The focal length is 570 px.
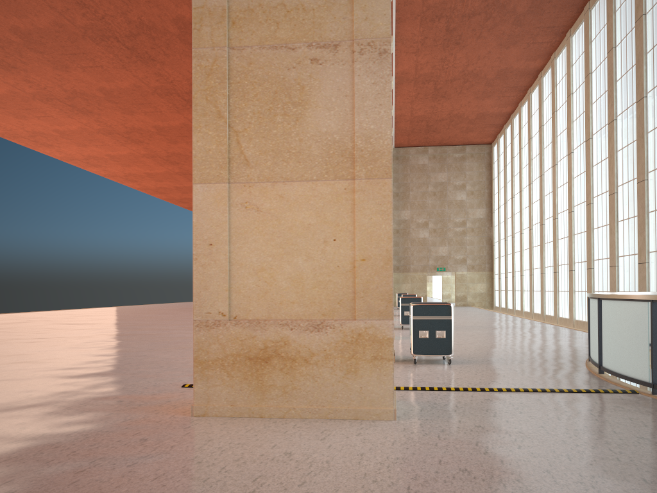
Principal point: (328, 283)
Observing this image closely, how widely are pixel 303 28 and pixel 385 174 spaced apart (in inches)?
99.7

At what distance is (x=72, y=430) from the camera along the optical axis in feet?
25.5

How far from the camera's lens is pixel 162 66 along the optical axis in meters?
39.1

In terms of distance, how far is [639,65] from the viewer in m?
24.3

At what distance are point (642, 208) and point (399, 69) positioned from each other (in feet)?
70.0

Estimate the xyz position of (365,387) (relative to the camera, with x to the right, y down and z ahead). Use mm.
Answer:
(540, 1516, 8307)

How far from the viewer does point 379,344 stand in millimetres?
8295

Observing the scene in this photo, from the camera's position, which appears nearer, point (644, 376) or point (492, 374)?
point (644, 376)

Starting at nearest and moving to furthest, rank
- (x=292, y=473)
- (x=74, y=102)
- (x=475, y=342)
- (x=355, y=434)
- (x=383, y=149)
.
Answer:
(x=292, y=473) < (x=355, y=434) < (x=383, y=149) < (x=475, y=342) < (x=74, y=102)

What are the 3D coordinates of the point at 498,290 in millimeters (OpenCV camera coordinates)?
(17405, 690, 58231)

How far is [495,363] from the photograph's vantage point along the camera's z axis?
1452cm

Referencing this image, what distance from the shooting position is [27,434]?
297 inches

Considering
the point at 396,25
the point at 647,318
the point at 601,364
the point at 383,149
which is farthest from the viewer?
the point at 396,25

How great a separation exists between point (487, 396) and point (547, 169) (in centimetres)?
3348

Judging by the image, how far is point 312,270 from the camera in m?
8.44

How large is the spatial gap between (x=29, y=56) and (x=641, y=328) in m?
40.1

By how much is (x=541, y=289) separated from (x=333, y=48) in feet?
118

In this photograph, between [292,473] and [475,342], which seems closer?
[292,473]

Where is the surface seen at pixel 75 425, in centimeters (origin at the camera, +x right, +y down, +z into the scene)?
(-360, 201, 806)

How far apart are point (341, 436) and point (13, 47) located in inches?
1524

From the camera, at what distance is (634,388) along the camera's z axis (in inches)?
418

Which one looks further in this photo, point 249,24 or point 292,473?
point 249,24

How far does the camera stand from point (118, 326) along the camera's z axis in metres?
30.5
